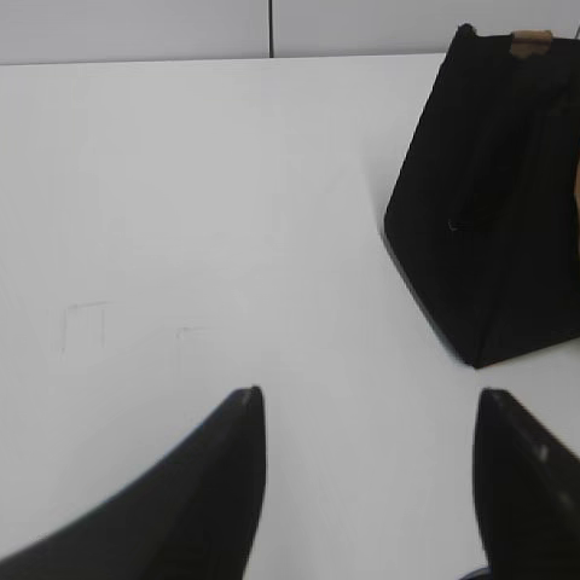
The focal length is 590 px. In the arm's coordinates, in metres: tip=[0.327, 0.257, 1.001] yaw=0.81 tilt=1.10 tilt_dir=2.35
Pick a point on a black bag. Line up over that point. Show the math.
Black bag: at (503, 230)
Where the gripper would land: below the image
Gap right in the image ≈ 0.084 m
Gap up in the image ≈ 0.189 m
Image right, in the arm's axes = (cos(yaw), sin(yaw)) = (cos(0.81), sin(0.81)) = (0.689, 0.724)
Image up, in the arm's axes = (-sin(yaw), cos(yaw)) = (-0.724, 0.689)
Move = gap right · image right + gap up · image up = 0.084 · (0.689, 0.724) + 0.189 · (-0.724, 0.689) = (-0.079, 0.191) m
Target = tip + move = (0.327, 0.257) + (-0.079, 0.191) = (0.248, 0.448) m
Length of the move = √((-0.079)² + 0.191²) = 0.207 m
Already lined up (within 0.02 m)? 0.207 ≥ 0.02, so no
